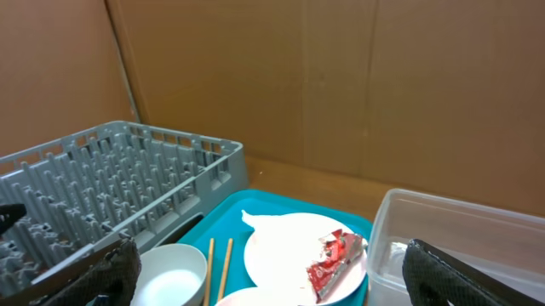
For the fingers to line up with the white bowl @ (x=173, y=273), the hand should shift 0.150 m to the left.
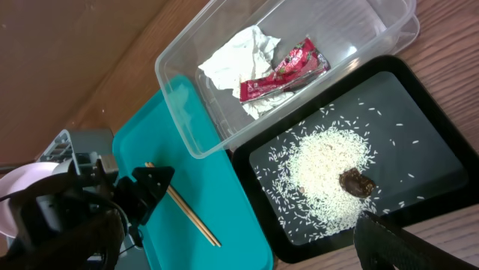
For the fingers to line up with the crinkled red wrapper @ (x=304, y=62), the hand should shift 0.096 m to the right.
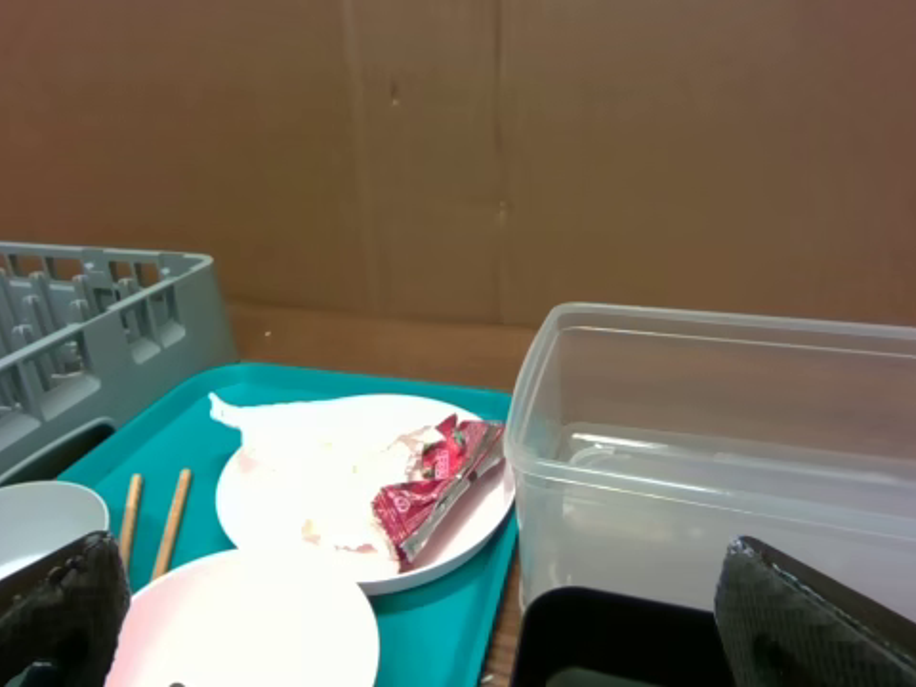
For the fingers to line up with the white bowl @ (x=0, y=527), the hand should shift 0.237 m to the left.
